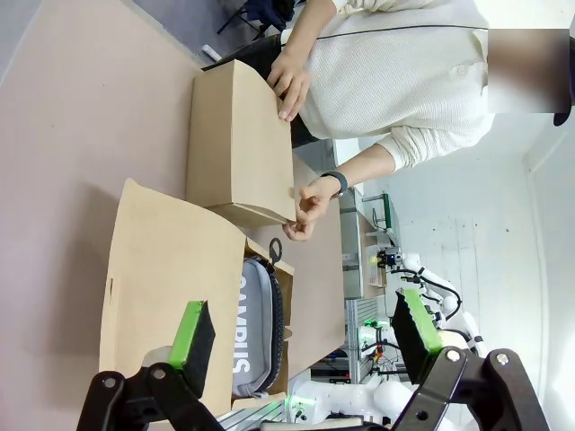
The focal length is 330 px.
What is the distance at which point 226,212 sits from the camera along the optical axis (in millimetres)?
497

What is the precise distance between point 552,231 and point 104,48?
3.73m

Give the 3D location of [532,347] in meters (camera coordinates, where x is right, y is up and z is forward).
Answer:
(2.547, -1.328, 2.518)

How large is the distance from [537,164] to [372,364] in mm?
2780

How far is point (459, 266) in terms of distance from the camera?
10.276 feet

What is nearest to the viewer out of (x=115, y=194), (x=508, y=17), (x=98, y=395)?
(x=98, y=395)

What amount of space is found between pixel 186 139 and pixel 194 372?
450 millimetres

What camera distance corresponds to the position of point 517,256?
9.380 ft

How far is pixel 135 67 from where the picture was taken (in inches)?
15.71

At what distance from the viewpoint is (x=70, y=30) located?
0.29m

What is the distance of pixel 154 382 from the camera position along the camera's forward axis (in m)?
0.09

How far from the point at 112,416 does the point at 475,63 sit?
2.627 feet

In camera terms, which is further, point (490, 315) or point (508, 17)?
point (490, 315)

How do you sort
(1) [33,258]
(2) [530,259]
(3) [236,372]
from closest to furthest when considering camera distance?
(1) [33,258], (3) [236,372], (2) [530,259]

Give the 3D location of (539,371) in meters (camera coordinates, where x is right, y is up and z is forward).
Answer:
(2.633, -1.578, 2.397)

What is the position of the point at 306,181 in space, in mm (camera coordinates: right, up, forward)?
(60, 117, 991)

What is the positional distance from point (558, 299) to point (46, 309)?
3714 millimetres

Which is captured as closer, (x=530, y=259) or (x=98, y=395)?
(x=98, y=395)

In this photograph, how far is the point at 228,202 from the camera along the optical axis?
17.40 inches

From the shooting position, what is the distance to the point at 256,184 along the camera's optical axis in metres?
0.51

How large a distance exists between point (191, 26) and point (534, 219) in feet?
12.07

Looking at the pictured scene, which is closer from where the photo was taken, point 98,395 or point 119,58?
point 98,395

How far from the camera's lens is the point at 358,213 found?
213.0cm
